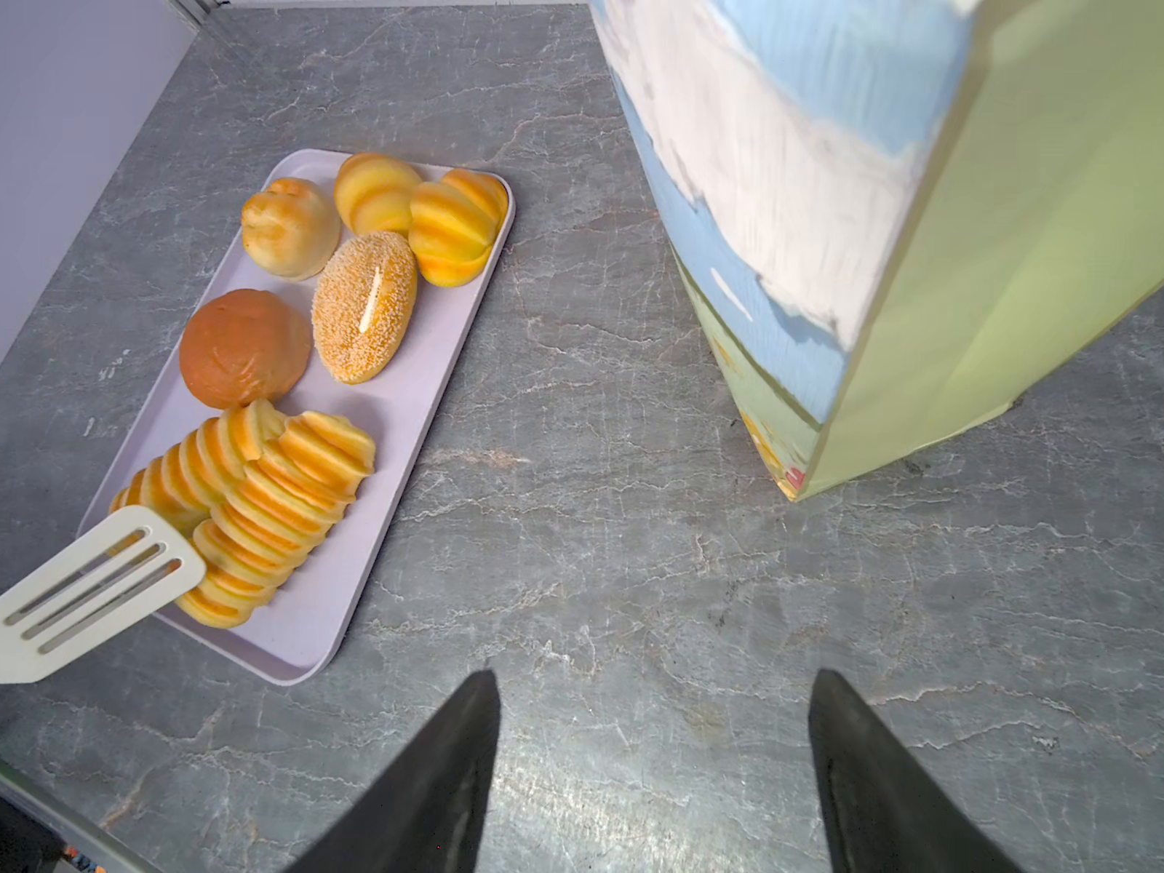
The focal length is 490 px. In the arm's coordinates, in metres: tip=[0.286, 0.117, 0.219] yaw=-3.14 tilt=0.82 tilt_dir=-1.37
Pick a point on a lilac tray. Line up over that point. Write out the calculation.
Lilac tray: pixel (288, 638)
Spot straight below the gripper: (719, 630)
Gap right in the picture ≈ -0.298 m
Gap up in the picture ≈ -0.007 m
Picture right, in the arm's axes = (cos(yaw), sin(yaw)) = (cos(-3.14), sin(-3.14)) = (-1.000, -0.002)
Picture up, in the arm's axes = (-sin(yaw), cos(yaw)) = (0.002, -1.000)
Move = gap right * picture right + gap up * picture up = -0.298 * (-1.000, -0.002) + (-0.007) * (0.002, -1.000) = (0.298, 0.008) m
Goal = tip + move = (0.286, 0.117) + (0.298, 0.008) = (0.584, 0.125) m
Length of the move = sqrt(0.298^2 + 0.008^2) = 0.298 m
Lined up already (within 0.02 m)? 0.298 >= 0.02, so no
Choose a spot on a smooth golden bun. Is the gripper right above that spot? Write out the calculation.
Smooth golden bun: pixel (244, 347)
Spot straight below the gripper: (719, 630)
Gap right in the picture ≈ -0.340 m
Gap up in the picture ≈ 0.184 m
Picture right, in the arm's axes = (cos(yaw), sin(yaw)) = (cos(-3.14), sin(-3.14)) = (-1.000, -0.002)
Picture up, in the arm's axes = (-sin(yaw), cos(yaw)) = (0.002, -1.000)
Move = gap right * picture right + gap up * picture up = -0.340 * (-1.000, -0.002) + 0.184 * (0.002, -1.000) = (0.340, -0.183) m
Goal = tip + move = (0.286, 0.117) + (0.340, -0.183) = (0.626, -0.066) m
Length of the move = sqrt(0.340^2 + (-0.183)^2) = 0.386 m
Lined up (within 0.02 m)? 0.386 >= 0.02, so no
